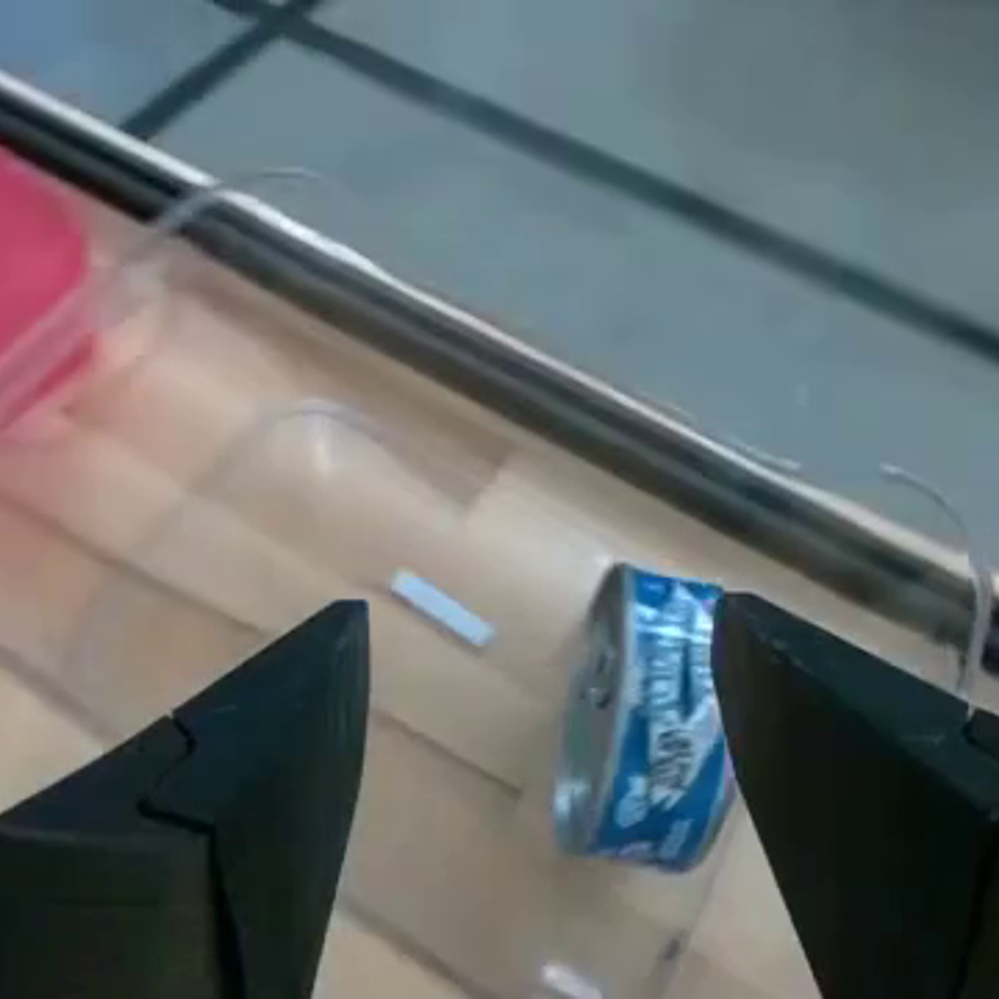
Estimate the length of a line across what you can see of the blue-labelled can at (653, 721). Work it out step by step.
Real size ≈ 7.7 cm
Endpoints: (629, 861), (678, 577)
Size in pixels = √((678 - 629)² + (861 - 577)²) = 288 px
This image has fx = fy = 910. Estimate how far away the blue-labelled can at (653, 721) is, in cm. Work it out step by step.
Depth = focal length × real size / size in pixels = 910 × 7.7 / 288 = 24.3 cm
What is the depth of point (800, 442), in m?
1.408
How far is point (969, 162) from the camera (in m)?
1.787
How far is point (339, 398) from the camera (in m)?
0.373
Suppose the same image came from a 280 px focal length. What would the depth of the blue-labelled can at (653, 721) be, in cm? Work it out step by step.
Depth = focal length × real size / size in pixels = 280 × 7.7 / 288 = 7.5 cm
